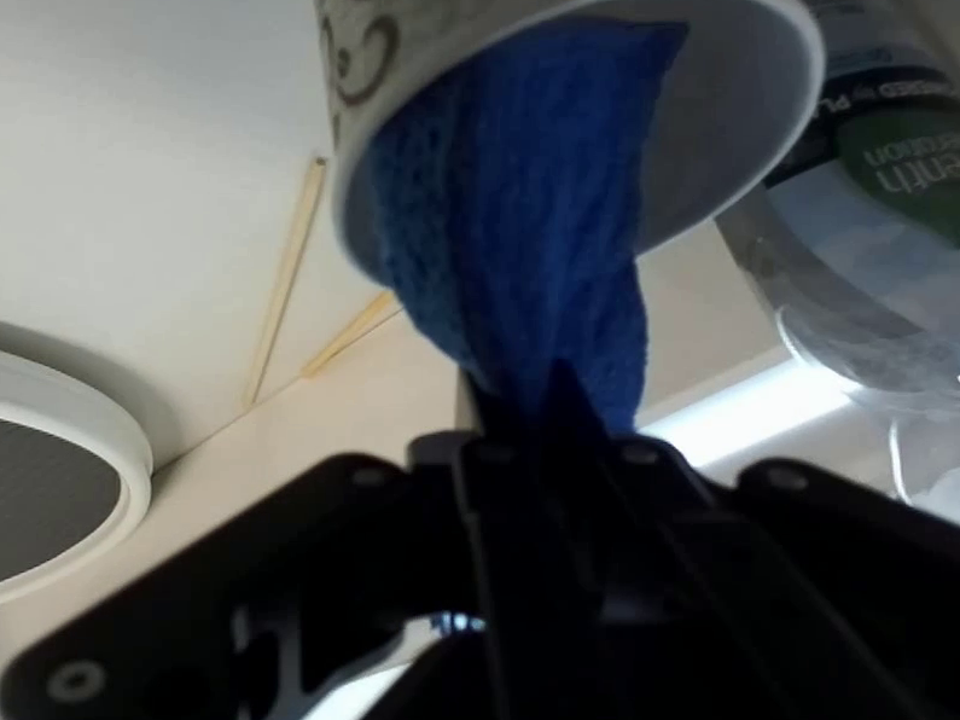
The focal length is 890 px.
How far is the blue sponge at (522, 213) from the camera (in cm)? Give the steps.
True size ≈ 4.6 cm
Opposite edges: (374, 195), (637, 227)
Size in pixels = √((637 − 374)² + (227 − 195)²) = 265 px
Depth = focal length × true size / size in pixels = 890 × 4.6 / 265 = 15.4 cm
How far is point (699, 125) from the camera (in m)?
0.172
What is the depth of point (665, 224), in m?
0.183
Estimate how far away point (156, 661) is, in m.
0.087
